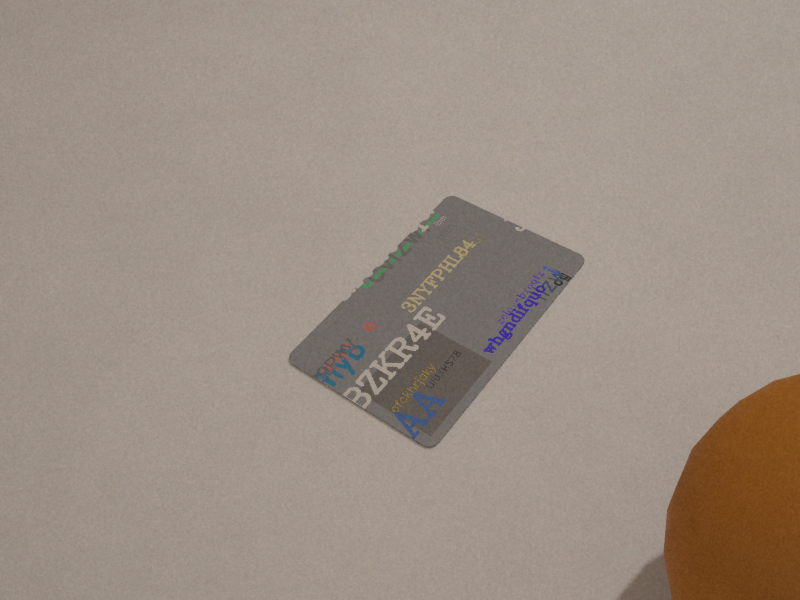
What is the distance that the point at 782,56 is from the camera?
34.2cm

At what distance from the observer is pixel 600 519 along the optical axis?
221 mm

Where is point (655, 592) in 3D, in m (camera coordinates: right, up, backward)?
(0.061, -0.070, -0.209)

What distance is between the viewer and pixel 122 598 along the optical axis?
0.21 meters

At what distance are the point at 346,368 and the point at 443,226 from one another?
65 millimetres

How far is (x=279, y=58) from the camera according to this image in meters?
0.36

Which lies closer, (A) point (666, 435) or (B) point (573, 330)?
(A) point (666, 435)

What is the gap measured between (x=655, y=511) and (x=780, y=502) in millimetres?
73

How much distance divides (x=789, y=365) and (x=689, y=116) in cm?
11.3

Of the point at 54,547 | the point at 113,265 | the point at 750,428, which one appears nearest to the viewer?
the point at 750,428

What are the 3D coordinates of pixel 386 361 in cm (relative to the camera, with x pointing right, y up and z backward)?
(-0.4, -1.8, -25.6)

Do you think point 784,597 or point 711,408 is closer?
point 784,597

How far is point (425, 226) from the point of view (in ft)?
0.95

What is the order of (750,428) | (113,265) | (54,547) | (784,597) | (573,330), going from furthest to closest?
1. (113,265)
2. (573,330)
3. (54,547)
4. (750,428)
5. (784,597)

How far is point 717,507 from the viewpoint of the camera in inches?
6.35

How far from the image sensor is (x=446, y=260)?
28.0 centimetres

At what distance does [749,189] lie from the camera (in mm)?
295

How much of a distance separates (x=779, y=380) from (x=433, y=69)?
0.691 feet

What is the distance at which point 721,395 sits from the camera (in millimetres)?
243

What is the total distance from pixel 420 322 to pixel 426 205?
52 millimetres

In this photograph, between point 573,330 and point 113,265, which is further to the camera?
point 113,265

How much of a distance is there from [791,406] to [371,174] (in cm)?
18.1

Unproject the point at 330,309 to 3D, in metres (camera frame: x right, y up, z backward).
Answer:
(-0.022, -0.003, -0.271)
